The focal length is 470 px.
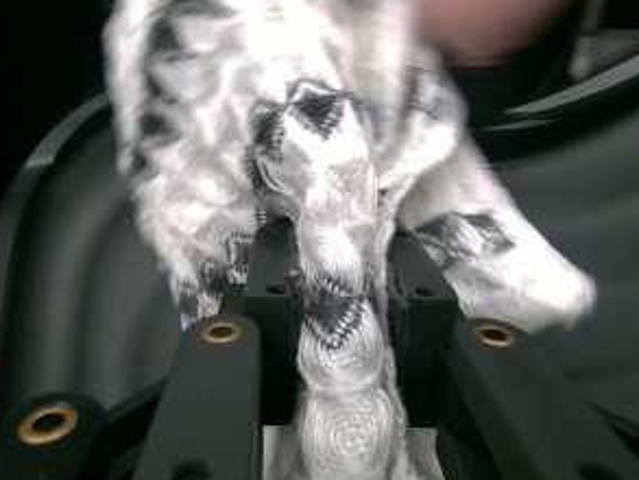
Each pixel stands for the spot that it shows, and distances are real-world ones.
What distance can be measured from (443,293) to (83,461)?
0.06 meters

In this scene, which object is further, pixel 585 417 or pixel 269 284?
pixel 269 284

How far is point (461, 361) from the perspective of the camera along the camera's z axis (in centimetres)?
7.3

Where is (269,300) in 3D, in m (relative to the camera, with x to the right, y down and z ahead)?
(-0.008, 0.010, 0.078)

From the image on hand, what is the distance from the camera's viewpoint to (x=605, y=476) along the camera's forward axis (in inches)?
2.06

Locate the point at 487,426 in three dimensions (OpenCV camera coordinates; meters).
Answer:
(0.022, 0.025, 0.063)

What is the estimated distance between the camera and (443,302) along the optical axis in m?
0.08

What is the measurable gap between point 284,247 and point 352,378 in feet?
0.10

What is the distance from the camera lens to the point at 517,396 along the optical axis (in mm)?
63

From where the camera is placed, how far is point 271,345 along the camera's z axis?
0.08 meters

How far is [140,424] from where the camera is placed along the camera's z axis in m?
0.07

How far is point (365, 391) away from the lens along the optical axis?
0.08 metres

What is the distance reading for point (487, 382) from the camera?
0.07 meters

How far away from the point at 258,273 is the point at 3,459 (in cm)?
4.6

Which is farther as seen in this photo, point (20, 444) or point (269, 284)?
point (269, 284)

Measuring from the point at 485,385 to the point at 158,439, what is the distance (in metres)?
0.04

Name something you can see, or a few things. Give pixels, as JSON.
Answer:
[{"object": "cloth", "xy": [326, 254]}]
